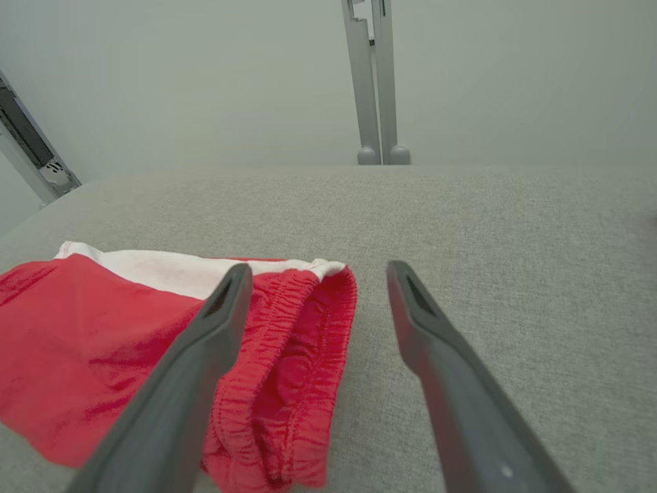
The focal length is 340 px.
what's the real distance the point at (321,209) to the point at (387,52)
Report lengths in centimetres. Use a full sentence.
A string stretched from the point at (321,209) to the point at (387,52) would measure 42 centimetres.
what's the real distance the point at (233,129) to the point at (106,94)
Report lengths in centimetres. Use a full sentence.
A string stretched from the point at (233,129) to the point at (106,94) would measure 37 centimetres.
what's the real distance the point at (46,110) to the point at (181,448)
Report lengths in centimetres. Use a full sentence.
A string stretched from the point at (46,110) to the point at (181,448) would measure 125 centimetres.
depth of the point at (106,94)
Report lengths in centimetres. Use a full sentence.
From the viewpoint of this photo, the point at (106,94) is 82 centimetres away.
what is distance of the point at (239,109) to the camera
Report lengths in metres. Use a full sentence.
The distance from the camera to the point at (239,109) is 0.75 metres.
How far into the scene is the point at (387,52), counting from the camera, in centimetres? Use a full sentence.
From the viewpoint of this photo, the point at (387,52) is 59 centimetres away.
